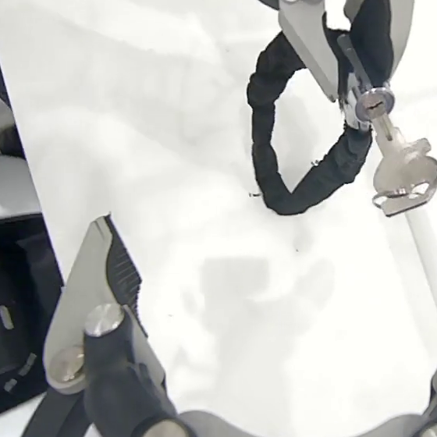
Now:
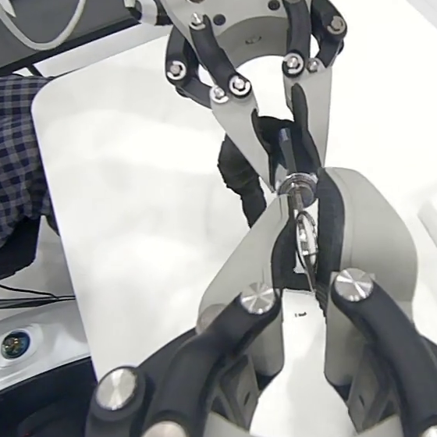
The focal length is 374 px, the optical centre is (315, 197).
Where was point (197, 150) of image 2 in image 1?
[163, 13]
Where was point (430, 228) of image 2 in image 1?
hidden
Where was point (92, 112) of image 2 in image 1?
out of view
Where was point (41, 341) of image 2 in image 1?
out of view
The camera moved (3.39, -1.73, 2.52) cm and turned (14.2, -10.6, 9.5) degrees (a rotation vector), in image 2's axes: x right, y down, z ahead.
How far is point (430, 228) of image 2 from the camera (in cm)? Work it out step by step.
In image 1: hidden, so can't triangulate
Depth by eye ≈ 41.5 cm
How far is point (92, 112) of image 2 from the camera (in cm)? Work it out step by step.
In image 1: out of view, so can't triangulate
Depth by eye ≈ 52.0 cm
